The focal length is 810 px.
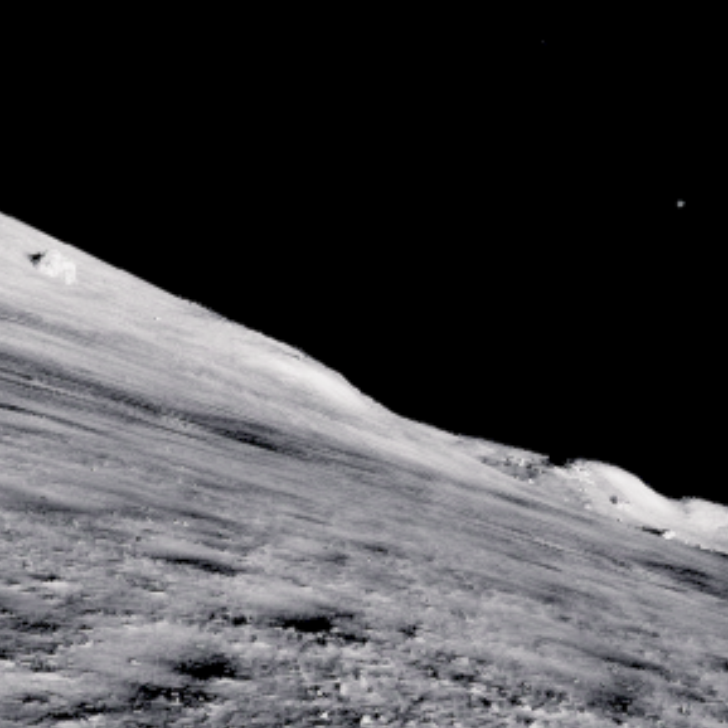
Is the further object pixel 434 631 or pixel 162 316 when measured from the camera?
pixel 162 316

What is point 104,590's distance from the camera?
447cm

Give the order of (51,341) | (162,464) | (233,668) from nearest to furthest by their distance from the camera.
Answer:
(233,668), (162,464), (51,341)

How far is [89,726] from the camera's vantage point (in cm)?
288

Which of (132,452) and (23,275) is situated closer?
(132,452)

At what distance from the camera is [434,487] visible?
2970 cm

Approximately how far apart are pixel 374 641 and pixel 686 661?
4.63 m

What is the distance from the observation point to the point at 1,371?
56.7 ft

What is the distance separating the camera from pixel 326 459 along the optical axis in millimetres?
24222

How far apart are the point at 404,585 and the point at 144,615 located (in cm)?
350

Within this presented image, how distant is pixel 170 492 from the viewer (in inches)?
334

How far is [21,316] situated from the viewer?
49.8m

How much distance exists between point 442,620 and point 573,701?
56.9 inches

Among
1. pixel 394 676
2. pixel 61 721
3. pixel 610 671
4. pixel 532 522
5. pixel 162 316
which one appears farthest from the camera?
pixel 162 316

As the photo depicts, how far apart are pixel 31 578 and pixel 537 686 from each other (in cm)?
304

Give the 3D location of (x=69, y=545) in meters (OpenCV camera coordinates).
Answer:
(-1.69, 1.08, 5.19)

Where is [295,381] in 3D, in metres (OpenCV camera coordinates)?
(-5.56, 1.64, 76.18)

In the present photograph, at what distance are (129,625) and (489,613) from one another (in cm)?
408

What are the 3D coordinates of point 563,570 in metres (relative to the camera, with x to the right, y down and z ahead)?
(3.50, 3.56, 13.61)

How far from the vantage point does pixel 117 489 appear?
7672mm

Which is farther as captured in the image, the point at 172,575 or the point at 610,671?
the point at 610,671

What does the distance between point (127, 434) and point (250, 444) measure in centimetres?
711

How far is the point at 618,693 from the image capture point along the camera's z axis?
5641 mm
